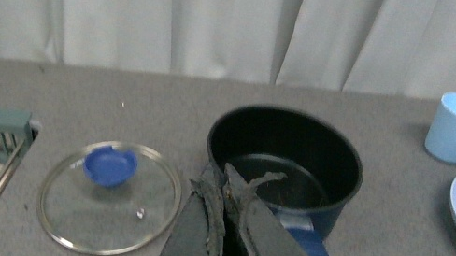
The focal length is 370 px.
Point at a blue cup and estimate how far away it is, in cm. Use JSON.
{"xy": [452, 137], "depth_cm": 52.4}
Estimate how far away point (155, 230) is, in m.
0.419
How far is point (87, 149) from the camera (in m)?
0.516
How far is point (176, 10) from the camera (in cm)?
64.9
